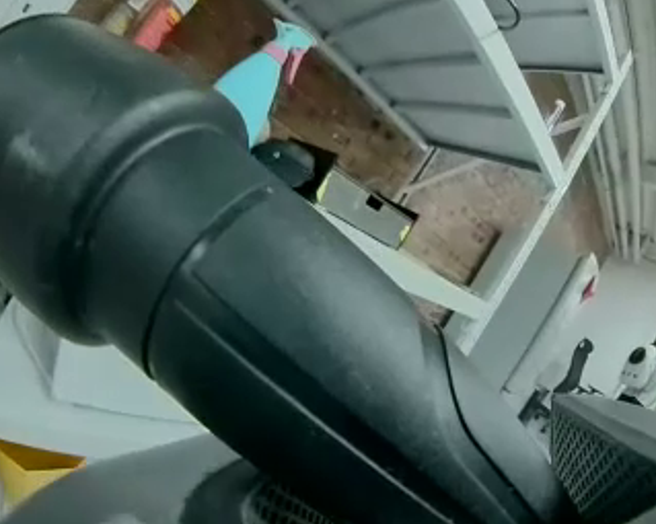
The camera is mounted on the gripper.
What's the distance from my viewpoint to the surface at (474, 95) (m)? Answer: 0.6 m
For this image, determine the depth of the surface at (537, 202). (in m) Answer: 1.8 m
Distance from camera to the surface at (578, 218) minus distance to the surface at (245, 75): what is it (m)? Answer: 1.9 m
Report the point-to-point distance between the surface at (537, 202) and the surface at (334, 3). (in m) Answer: 1.9 m
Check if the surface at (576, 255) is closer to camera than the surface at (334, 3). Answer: No
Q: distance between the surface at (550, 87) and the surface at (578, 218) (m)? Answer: 1.5 m
